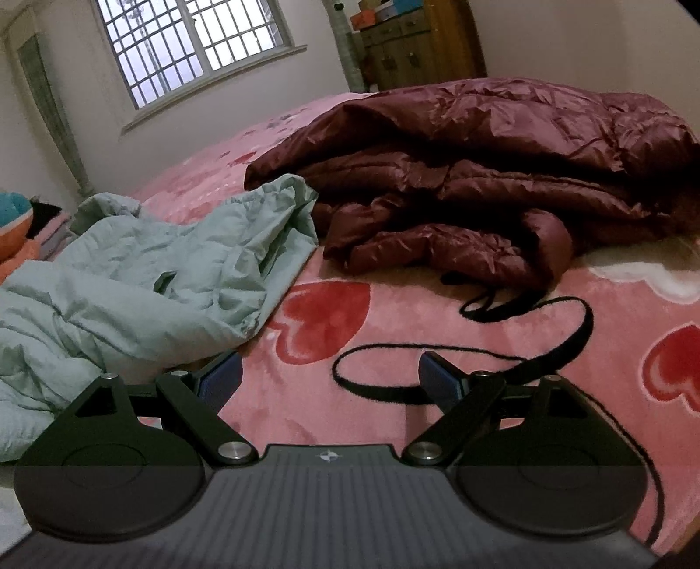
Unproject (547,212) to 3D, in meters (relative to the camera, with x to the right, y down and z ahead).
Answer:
(0.119, -0.048, 0.170)

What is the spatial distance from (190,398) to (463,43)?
2.04 meters

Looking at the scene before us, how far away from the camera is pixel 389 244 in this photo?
8.65 inches

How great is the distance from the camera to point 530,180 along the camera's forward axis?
0.587 ft

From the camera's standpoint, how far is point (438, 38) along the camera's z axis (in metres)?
1.33

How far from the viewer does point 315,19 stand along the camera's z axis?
187.6 cm

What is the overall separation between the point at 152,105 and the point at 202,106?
16.17 inches

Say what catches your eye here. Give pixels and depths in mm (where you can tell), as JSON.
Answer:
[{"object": "dark red quilted coat", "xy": [481, 175], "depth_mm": 200}, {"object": "bed", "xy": [393, 420], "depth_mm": 150}, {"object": "jacket", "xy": [144, 272]}, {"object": "black strap", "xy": [560, 356], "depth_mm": 138}]

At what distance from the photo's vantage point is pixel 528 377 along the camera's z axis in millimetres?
139

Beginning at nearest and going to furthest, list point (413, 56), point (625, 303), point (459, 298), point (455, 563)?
1. point (455, 563)
2. point (625, 303)
3. point (459, 298)
4. point (413, 56)

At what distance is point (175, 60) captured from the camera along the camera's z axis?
1.78 m

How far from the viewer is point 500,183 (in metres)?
0.19

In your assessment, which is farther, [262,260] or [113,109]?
[113,109]

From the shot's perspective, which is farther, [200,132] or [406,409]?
[200,132]

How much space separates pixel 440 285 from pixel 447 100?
154 millimetres

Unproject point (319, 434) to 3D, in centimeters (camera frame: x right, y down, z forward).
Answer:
(-1.6, 7.2, 15.5)

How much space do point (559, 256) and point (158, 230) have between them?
39.0 centimetres

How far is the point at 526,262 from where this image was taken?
0.565 ft
